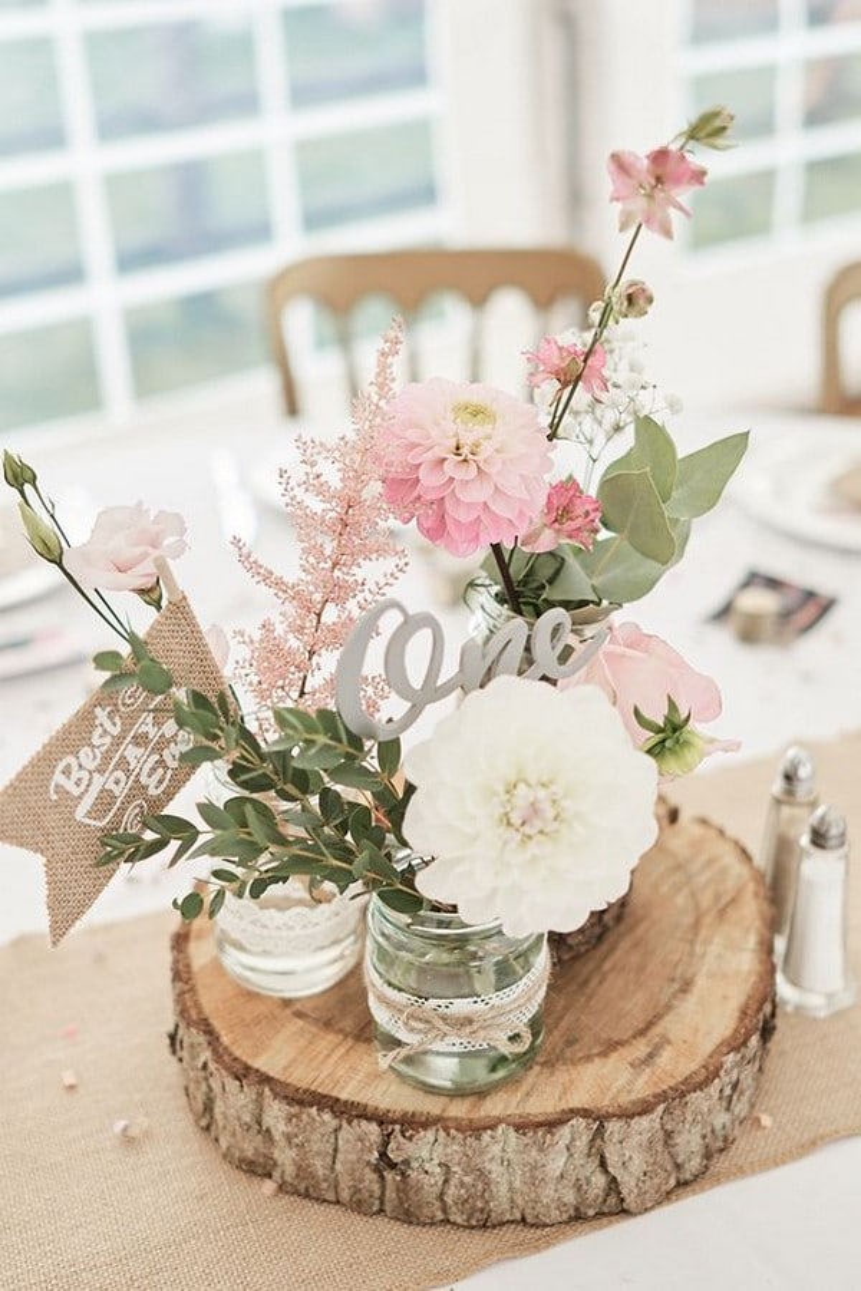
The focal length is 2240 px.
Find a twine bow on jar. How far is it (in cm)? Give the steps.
Location: (458, 1016)
Edge pixels: (375, 1020), (540, 1007)
Apparent span = √((540 − 375)² + (1020 − 1007)²) = 166 px
Actual span ≈ 7.6 cm
Distance = focal length × actual span ÷ apparent span = 2240 × 7.6 ÷ 166 = 102.6 cm
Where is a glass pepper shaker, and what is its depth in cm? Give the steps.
Location: (787, 834)
Edge pixels: (778, 963), (798, 745)
Apparent span = √((798 − 778)² + (963 − 745)²) = 219 px
Actual span ≈ 11.6 cm
Distance = focal length × actual span ÷ apparent span = 2240 × 11.6 ÷ 219 = 118.6 cm
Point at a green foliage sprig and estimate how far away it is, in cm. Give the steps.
Location: (284, 811)
Edge pixels: (104, 836), (402, 814)
Apparent span = √((402 − 104)² + (836 − 814)²) = 299 px
Actual span ≈ 13.0 cm
Distance = focal length × actual span ÷ apparent span = 2240 × 13.0 ÷ 299 = 97.4 cm
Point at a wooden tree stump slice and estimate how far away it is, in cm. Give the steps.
Location: (540, 1126)
Edge pixels: (208, 1131), (772, 1010)
Apparent span = √((772 − 208)² + (1131 − 1010)²) = 577 px
Actual span ≈ 27.2 cm
Distance = focal length × actual span ÷ apparent span = 2240 × 27.2 ÷ 577 = 105.6 cm
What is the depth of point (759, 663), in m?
1.439
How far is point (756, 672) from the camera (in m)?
1.430
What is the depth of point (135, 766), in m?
1.014
